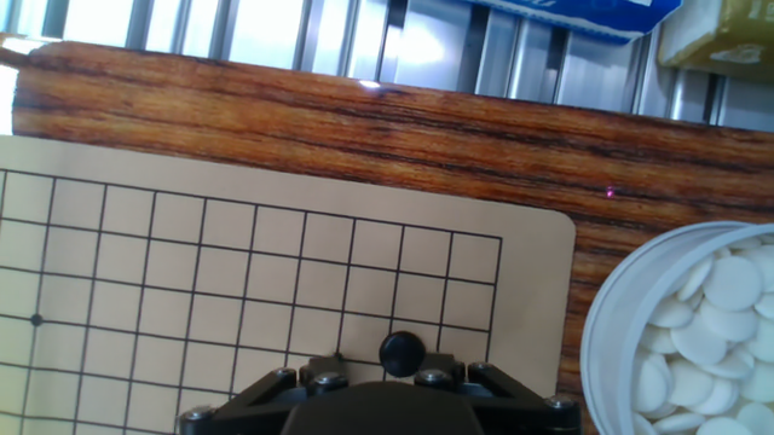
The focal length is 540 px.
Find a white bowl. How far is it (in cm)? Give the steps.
Pixel: (657, 265)
Edges: (587, 404), (713, 222)
Apparent size = √((713 - 587)² + (404 - 222)²) = 221 px
Real size ≈ 9.8 cm
Distance = focal length · real size / apparent size = 540 · 9.8 / 221 = 23.9 cm
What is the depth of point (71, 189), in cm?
25.6
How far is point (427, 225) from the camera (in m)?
0.259
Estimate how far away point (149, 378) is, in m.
0.256
